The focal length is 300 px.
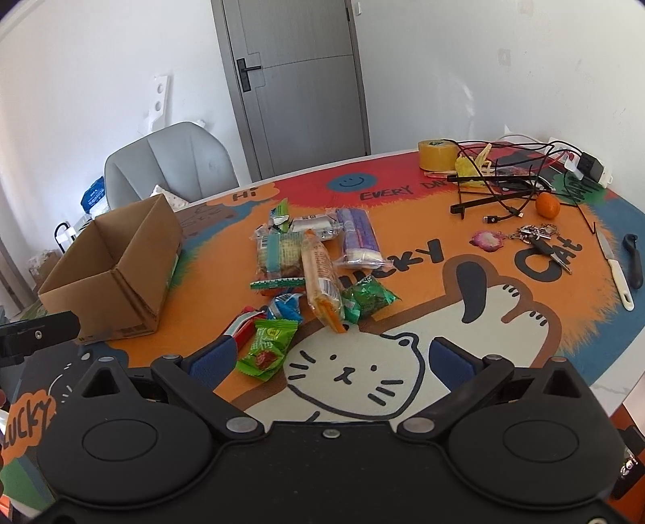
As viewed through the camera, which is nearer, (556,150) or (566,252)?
(566,252)

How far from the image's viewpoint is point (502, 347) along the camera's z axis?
0.236 metres

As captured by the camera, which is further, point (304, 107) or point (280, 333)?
point (304, 107)

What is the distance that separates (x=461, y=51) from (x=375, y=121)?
1.059 m

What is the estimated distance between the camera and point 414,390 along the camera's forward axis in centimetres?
22.2

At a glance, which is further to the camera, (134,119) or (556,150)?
(134,119)

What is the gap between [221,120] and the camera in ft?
5.622

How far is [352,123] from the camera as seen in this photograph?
6.398 ft

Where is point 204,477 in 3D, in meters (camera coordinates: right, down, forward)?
(-0.022, 0.037, 0.040)

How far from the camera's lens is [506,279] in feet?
0.984

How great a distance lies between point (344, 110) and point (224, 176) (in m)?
1.262

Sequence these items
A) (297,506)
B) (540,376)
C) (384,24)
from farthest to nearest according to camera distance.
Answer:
(384,24), (540,376), (297,506)

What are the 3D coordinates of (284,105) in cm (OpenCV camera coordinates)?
(-30.8, -105.5, 176.9)

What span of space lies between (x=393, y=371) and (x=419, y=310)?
0.075 meters

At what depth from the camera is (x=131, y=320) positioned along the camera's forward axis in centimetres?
28.4

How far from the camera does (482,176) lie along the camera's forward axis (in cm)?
44.3

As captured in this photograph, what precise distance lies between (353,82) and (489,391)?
2144 mm

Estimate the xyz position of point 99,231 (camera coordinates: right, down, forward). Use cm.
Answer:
(-39.9, -6.0, 40.4)

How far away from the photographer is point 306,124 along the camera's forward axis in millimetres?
1885

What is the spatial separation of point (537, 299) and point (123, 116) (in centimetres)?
226.6

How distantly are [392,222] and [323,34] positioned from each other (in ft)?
5.985

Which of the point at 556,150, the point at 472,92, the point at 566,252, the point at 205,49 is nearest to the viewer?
the point at 566,252

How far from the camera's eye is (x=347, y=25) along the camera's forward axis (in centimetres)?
152.1
